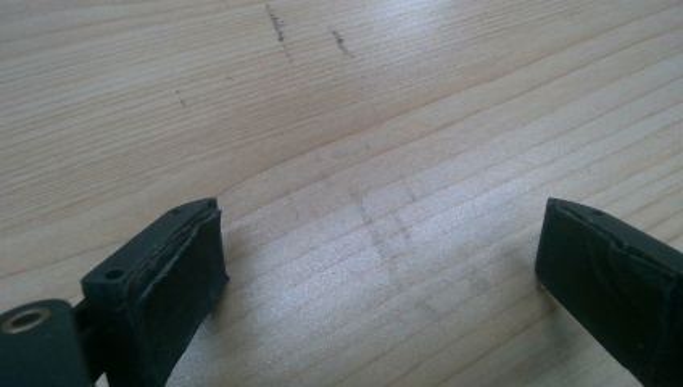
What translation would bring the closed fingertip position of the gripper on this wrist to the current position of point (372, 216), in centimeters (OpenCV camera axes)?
(-0.1, 0.1, -0.6)

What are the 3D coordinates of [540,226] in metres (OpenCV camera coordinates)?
(0.061, 0.010, 0.105)

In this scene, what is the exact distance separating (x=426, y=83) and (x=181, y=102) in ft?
0.29

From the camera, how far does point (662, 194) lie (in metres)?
0.11

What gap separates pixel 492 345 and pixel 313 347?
0.05 metres

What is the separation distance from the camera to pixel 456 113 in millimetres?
123

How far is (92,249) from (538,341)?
0.422ft

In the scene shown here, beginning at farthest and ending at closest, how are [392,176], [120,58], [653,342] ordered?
[120,58], [392,176], [653,342]

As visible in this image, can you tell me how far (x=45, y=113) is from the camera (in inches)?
4.82

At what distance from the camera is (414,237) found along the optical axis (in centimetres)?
10.4

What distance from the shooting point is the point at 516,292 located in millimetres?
97

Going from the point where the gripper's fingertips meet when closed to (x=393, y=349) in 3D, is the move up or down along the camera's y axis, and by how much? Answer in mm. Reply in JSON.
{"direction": "down", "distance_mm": 34}

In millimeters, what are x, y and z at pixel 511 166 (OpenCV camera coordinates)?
(56, -8, 114)

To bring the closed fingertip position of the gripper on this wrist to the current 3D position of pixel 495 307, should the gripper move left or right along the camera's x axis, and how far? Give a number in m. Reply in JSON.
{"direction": "right", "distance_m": 0.032}

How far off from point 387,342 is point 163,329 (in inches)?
2.18

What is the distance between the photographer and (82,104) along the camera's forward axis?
12.4 cm

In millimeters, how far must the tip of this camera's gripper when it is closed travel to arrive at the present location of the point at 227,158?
51

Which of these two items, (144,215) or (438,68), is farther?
(438,68)

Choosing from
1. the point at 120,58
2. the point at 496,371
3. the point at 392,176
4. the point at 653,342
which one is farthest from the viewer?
the point at 120,58

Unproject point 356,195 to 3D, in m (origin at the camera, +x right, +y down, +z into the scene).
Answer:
(0.005, 0.001, 0.110)

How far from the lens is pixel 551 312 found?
9.5 cm

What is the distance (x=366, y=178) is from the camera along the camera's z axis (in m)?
0.11

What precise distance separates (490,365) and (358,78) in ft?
0.33

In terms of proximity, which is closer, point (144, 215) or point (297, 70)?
point (144, 215)

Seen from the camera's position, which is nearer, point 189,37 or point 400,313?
point 400,313

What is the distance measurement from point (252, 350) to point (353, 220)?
0.149ft

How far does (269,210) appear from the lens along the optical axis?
0.11 meters
